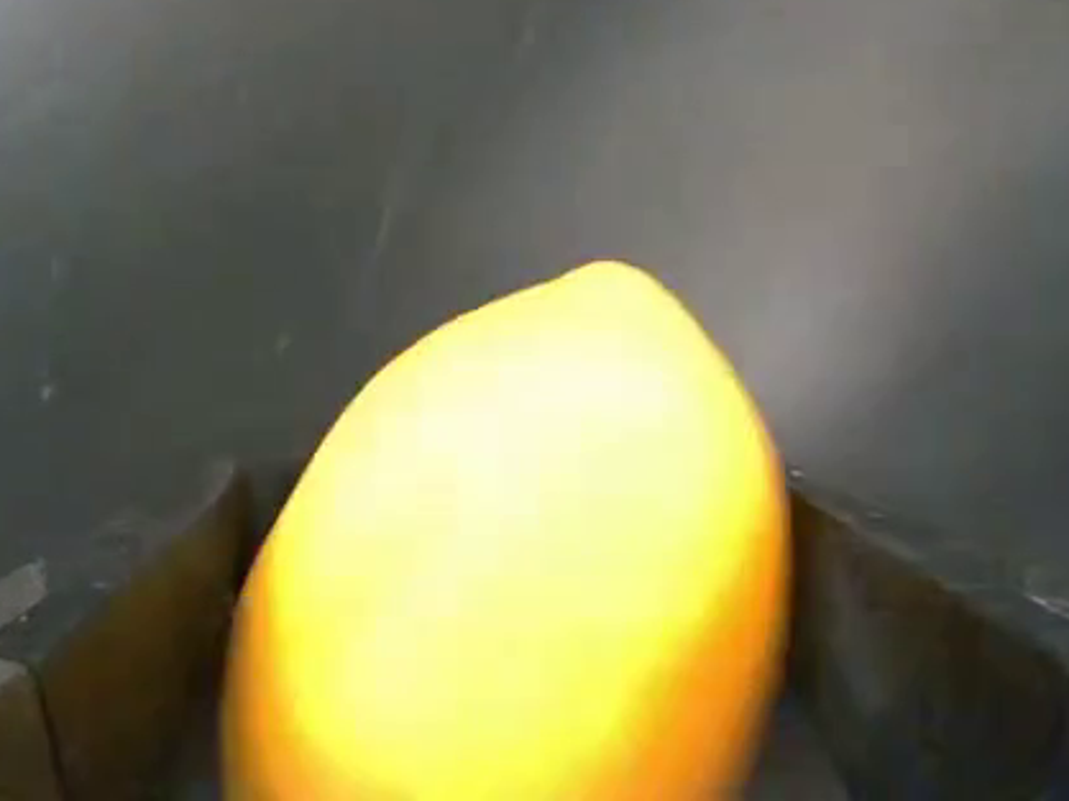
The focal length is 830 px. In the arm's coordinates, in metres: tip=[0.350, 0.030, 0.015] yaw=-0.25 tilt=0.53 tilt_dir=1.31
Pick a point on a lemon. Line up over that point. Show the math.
Lemon: at (520, 559)
Going straight down, the gripper lands at: (500, 493)
Error right in the picture ≈ 0.000 m
Error up in the picture ≈ -0.007 m
Picture right, in the arm's axes = (cos(yaw), sin(yaw)) = (cos(-0.25), sin(-0.25)) = (0.969, -0.247)
Picture up, in the arm's axes = (-sin(yaw), cos(yaw)) = (0.247, 0.969)
Move = error right × picture right + error up × picture up = 0.000 × (0.969, -0.247) + (-0.007) × (0.247, 0.969) = (-0.002, -0.007) m
Goal = tip + move = (0.350, 0.030) + (-0.002, -0.007) = (0.348, 0.023) m
Length of the move = √((-0.002)² + (-0.007)²) = 0.007 m
Lined up already (within 0.02 m)? 0.007 < 0.02, so yes
